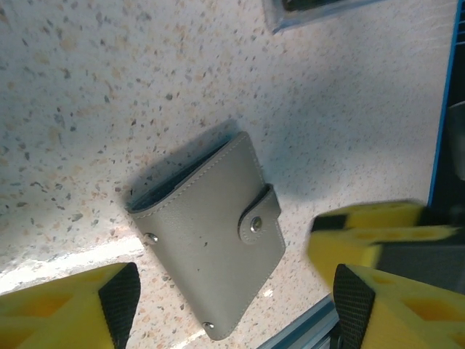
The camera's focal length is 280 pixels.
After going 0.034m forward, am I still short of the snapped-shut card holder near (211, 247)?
yes
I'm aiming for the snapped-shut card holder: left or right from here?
left
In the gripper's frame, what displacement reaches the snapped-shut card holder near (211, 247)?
0.013m left, 0.032m down, 0.051m forward
